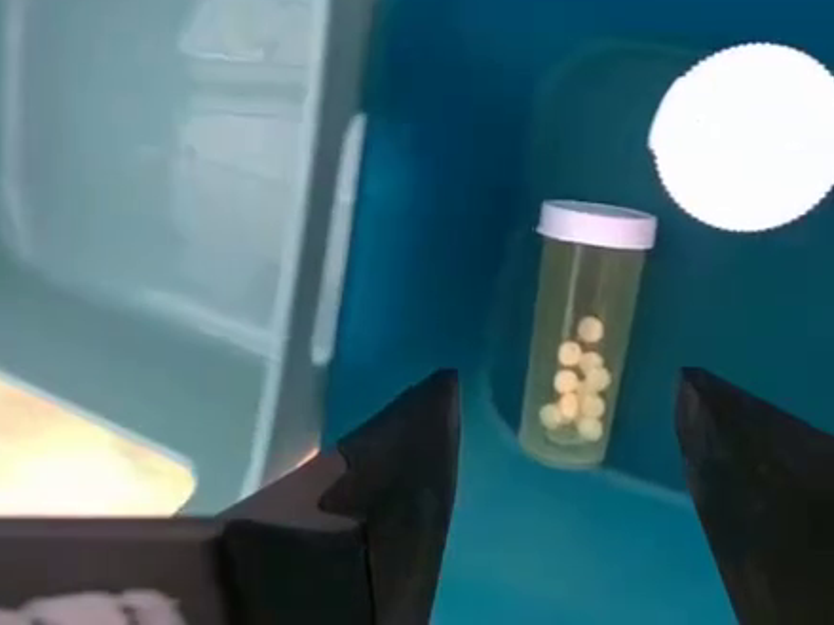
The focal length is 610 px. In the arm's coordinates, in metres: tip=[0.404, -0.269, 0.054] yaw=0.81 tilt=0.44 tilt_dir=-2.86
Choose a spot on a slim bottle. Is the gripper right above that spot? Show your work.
Slim bottle: at (580, 329)
Spot straight below the gripper: (614, 342)
Offset right in the image ≈ -0.008 m
Offset up in the image ≈ 0.004 m
Image right, in the arm's axes = (cos(yaw), sin(yaw)) = (cos(0.81), sin(0.81)) = (0.689, 0.724)
Image up, in the arm's axes = (-sin(yaw), cos(yaw)) = (-0.724, 0.689)
Move = offset right * image right + offset up * image up = -0.008 * (0.689, 0.724) + 0.004 * (-0.724, 0.689) = (-0.008, -0.003) m
Goal = tip + move = (0.404, -0.269) + (-0.008, -0.003) = (0.396, -0.272) m
Distance to move = sqrt((-0.008)^2 + (-0.003)^2) = 0.009 m
Lined up (within 0.02 m)? 0.009 < 0.02, so yes
